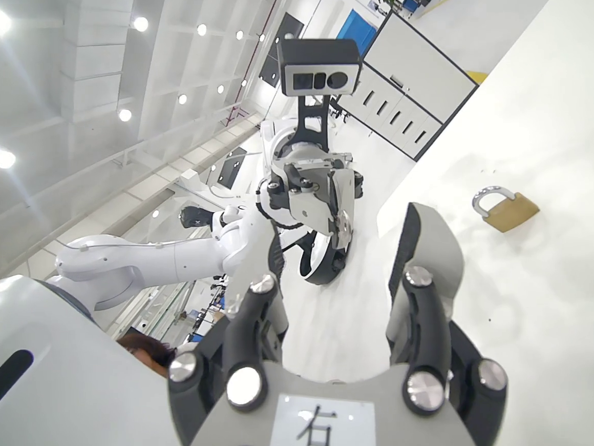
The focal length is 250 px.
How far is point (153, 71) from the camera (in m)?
3.642
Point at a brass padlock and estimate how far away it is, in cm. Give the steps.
Pixel: (507, 210)
Opposite edges: (491, 225), (514, 192)
Apparent span = √((514 − 491)² + (225 − 192)²) = 40 px
Physical span ≈ 4.2 cm
Depth = focal length × physical span / apparent span = 250 × 4.2 / 40 = 26.2 cm
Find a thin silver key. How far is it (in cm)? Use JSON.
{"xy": [344, 226], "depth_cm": 17.6}
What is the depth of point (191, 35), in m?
3.916
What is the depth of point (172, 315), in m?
4.380
